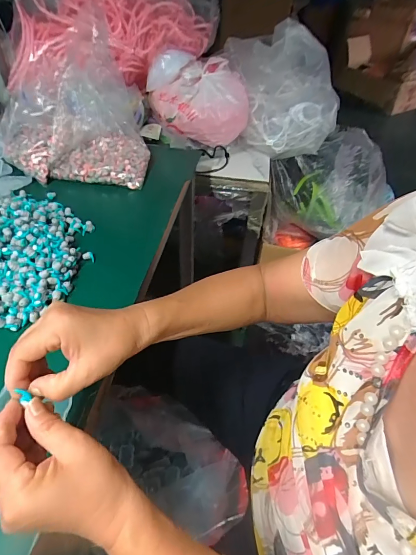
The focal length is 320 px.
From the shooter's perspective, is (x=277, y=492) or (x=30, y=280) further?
(x=30, y=280)

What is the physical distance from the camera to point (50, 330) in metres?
0.254

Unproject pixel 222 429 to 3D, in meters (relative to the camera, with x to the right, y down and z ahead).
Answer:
(0.026, 0.270, 0.577)

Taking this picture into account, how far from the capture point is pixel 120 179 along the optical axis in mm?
636

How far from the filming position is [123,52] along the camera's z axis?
2.477 ft

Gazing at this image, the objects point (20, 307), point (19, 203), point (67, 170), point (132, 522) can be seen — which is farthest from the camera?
point (67, 170)

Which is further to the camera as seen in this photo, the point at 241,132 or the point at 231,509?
the point at 241,132

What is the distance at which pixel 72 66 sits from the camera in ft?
1.978

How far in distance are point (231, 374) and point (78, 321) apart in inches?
15.41

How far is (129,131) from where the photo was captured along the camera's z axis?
2.290 feet

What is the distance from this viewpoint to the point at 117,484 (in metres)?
0.236

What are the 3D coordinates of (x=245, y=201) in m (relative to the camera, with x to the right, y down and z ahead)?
(0.102, -0.207, 0.884)

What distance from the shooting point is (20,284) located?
0.435m

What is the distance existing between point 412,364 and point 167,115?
0.775 metres

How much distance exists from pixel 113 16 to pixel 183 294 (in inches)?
27.95

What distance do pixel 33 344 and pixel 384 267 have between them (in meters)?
0.280

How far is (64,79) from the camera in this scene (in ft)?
2.008

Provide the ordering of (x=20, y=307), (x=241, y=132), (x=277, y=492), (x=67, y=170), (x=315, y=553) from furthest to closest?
1. (x=241, y=132)
2. (x=67, y=170)
3. (x=20, y=307)
4. (x=277, y=492)
5. (x=315, y=553)

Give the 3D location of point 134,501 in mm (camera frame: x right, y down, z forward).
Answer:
(-54, 163, 238)

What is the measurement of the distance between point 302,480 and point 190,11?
103.8 centimetres

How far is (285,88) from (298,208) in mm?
319

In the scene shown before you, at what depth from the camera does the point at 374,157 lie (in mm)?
941
